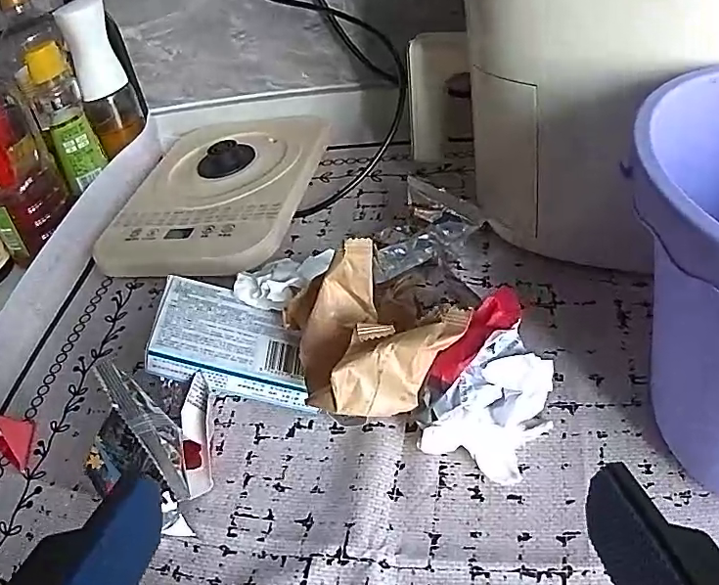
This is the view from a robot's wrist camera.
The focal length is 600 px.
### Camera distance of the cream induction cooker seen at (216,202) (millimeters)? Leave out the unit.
492

